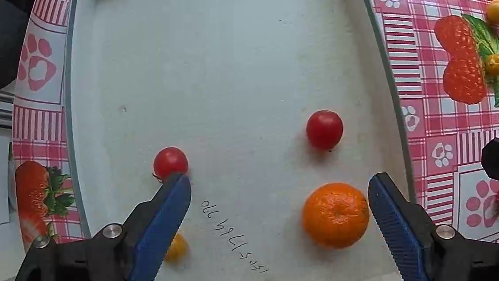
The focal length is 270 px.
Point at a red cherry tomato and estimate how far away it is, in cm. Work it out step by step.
Location: (324, 128)
Endpoints: (318, 148), (330, 111)
Span in pixels = √((330 - 318)² + (148 - 111)²) = 39 px
Physical span ≈ 2.4 cm
Distance from the camera = focal length × physical span / span in pixels = 270 × 2.4 / 39 = 16.6 cm
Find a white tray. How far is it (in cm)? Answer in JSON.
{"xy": [213, 28], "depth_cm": 18.5}
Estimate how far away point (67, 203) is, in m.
0.162
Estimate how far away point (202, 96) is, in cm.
17.7
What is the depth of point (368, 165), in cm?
17.0
